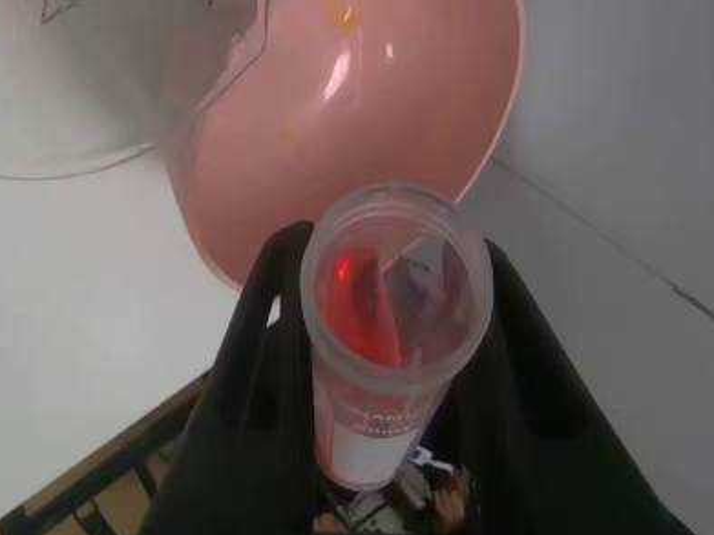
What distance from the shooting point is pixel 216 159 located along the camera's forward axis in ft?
0.820

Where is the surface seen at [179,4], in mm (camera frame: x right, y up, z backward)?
(-65, 96, -215)

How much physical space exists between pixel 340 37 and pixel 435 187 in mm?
79

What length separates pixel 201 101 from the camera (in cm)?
16.6

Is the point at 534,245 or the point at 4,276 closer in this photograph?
the point at 4,276

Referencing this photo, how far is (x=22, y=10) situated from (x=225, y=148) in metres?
0.092

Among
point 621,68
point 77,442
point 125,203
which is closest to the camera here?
point 125,203

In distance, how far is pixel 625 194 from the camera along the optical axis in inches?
14.00

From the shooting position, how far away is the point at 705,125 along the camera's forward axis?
280 mm

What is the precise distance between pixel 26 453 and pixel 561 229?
1.219ft

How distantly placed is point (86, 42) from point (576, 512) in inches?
8.21

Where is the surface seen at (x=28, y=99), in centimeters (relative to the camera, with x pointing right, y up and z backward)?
(-11.5, 5.9, -20.1)

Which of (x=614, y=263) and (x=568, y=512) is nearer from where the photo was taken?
(x=568, y=512)

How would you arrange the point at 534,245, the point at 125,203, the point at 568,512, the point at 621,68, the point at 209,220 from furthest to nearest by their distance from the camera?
1. the point at 534,245
2. the point at 621,68
3. the point at 125,203
4. the point at 209,220
5. the point at 568,512

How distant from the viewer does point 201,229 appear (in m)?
0.204

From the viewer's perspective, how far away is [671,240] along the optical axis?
0.348 meters

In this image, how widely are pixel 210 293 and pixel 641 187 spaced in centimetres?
24.9

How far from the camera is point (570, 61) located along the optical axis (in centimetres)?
32.3

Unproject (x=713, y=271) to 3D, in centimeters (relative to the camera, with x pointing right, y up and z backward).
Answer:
(19.7, -0.2, -33.5)

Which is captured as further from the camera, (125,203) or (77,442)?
(77,442)

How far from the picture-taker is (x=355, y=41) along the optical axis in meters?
0.259

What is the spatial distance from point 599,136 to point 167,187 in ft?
0.787

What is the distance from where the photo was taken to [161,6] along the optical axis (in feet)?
0.693
